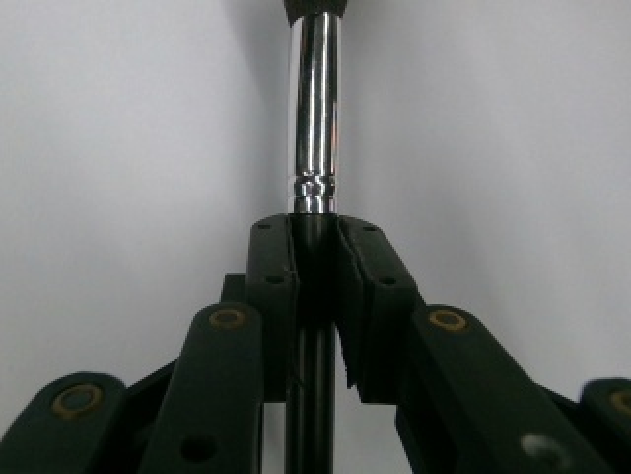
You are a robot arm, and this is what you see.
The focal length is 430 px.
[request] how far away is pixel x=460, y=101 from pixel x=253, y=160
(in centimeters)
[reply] approx. 6.6 centimeters
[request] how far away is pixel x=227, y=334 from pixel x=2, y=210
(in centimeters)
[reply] approx. 9.2 centimeters
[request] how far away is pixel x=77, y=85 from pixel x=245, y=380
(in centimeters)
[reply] approx. 10.4 centimeters
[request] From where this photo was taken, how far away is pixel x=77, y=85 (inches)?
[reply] approx. 4.5 inches
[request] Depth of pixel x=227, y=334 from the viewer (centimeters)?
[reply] approx. 6.3 centimeters
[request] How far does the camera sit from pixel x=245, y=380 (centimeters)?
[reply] approx. 5.5 centimeters
